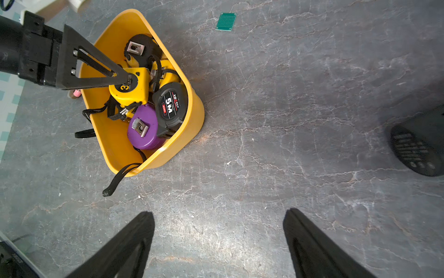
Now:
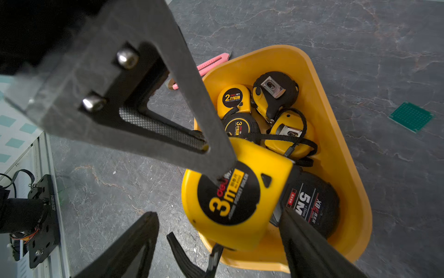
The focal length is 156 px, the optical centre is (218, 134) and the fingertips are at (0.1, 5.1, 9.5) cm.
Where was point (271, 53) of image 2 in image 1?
[122, 23]
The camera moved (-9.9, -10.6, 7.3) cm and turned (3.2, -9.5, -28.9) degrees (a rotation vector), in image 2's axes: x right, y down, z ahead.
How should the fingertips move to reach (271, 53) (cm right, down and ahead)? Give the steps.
Match in image 1: (122, 23)
Lens distortion: small, but non-square pixels can throw off triangulation
Estimated depth ≈ 23.0 cm
Right of the camera ≈ 7.9 cm
Down from the camera ≈ -11.1 cm
Offset = (right, down, depth) - fingertips = (7.9, -11.1, 23.0) - (0.1, 5.1, 9.5) = (7.8, -16.2, 13.5) cm
If I closed now, would that point be between the fingertips? no
